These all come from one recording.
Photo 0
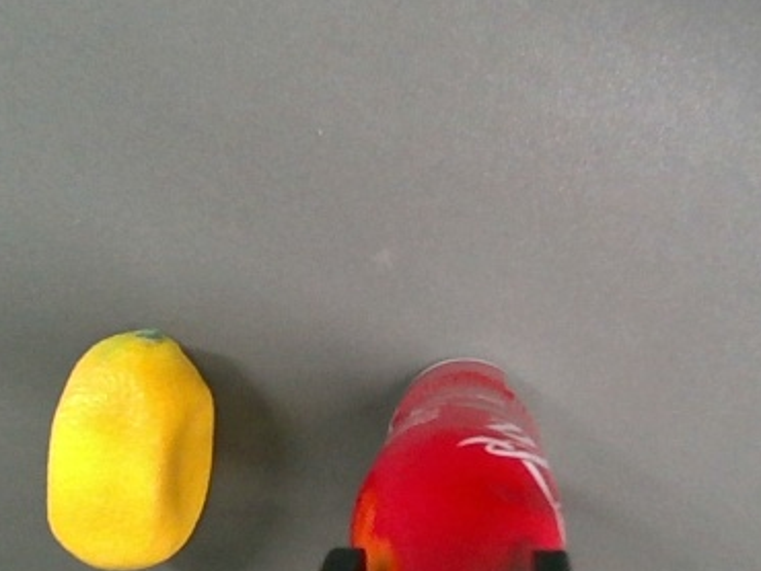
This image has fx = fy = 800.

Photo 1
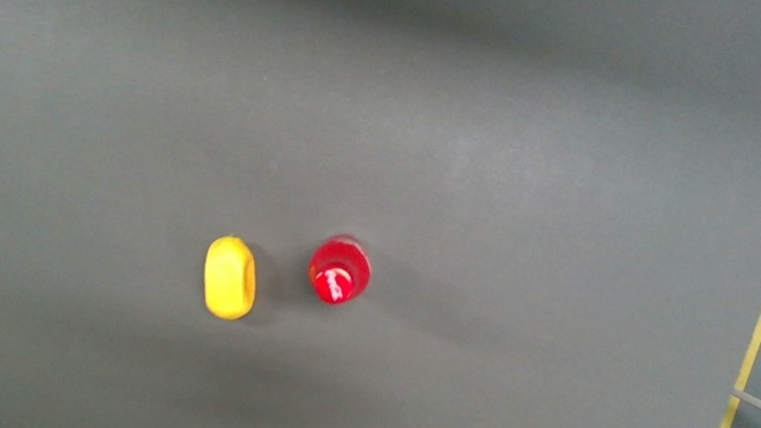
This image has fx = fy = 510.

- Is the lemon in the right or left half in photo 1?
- Left.
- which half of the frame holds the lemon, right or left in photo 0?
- Left.
